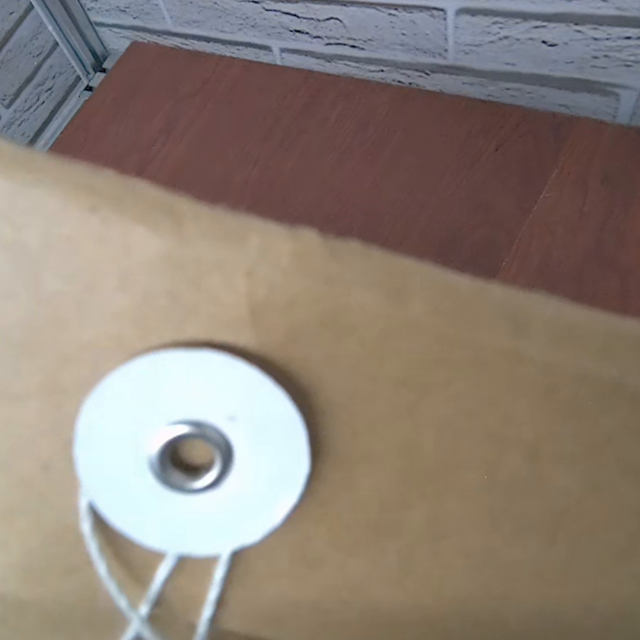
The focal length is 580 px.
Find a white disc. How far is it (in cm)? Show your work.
Pixel: (167, 389)
Endpoints: (74, 452), (310, 452)
Size in the image = 310 - 74 = 236 px
True size ≈ 2.5 cm
Distance from the camera = focal length × true size / size in the image = 580 × 2.5 / 236 = 6.1 cm
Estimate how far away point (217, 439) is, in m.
0.06
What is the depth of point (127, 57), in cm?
65.7
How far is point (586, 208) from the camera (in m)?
0.40
